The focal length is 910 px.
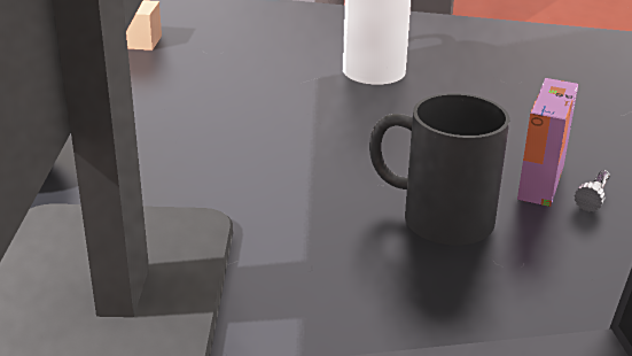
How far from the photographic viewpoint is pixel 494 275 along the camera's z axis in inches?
26.68

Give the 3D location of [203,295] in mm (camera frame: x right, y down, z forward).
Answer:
(-78, 82, 637)

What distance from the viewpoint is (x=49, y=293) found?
0.638 m

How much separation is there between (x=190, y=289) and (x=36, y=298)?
0.105 meters

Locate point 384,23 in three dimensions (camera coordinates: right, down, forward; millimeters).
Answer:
(70, -158, 921)

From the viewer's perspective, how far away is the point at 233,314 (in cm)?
63.6

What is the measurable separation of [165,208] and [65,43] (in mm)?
239

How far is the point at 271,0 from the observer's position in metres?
1.163

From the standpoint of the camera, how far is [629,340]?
585 mm

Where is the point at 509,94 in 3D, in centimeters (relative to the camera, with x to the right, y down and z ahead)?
(20.3, -8.7, 94.1)

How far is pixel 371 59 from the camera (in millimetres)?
942

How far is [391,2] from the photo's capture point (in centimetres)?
91.1

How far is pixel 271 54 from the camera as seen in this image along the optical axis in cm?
101.7

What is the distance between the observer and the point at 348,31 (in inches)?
37.25
